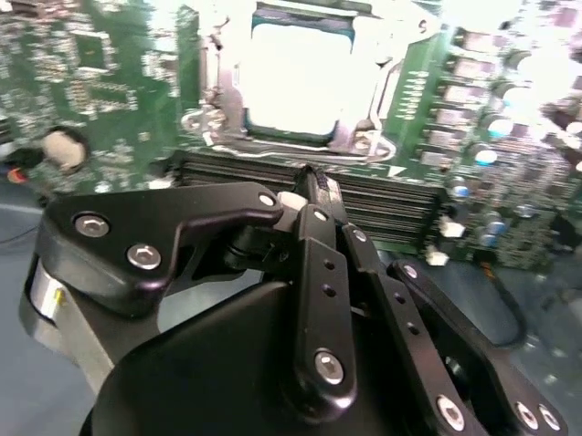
Q: Camera-wise, the spot at pixel 381,291 or the metal socket bracket at 214,118, which is closer? Return JSON.
A: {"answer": "spot at pixel 381,291"}
Q: Camera-wise, the spot at pixel 146,220 or the cpu at 291,77, which is closer? Return JSON.
A: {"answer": "spot at pixel 146,220"}
Q: Camera-wise, the spot at pixel 371,106 or the spot at pixel 197,332, which is closer? Return JSON.
A: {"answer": "spot at pixel 197,332"}
Q: Camera-wise, the spot at pixel 365,74 or the spot at pixel 430,165, which is closer? Return JSON.
A: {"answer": "spot at pixel 365,74"}
Q: Distance of the spot at pixel 57,90 from camera < 100 millimetres? Return JSON.
A: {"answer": false}
Q: how far is it the metal socket bracket at 214,118 to the cpu at 291,77
Give it in mm. Return JSON.
A: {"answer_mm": 42}
